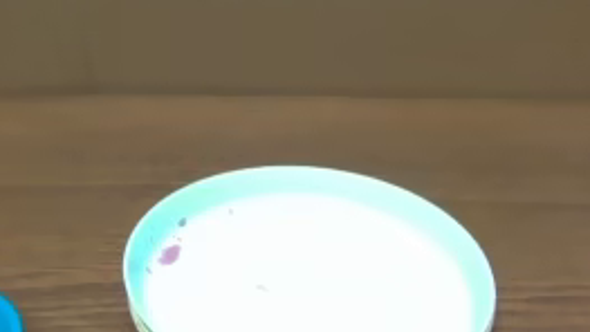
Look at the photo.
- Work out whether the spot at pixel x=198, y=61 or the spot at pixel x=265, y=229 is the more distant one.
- Farther: the spot at pixel x=198, y=61
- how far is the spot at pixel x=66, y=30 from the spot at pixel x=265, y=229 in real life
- That's roughly 29.6 centimetres.
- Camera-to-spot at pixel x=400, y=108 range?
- That's 61.8 centimetres.
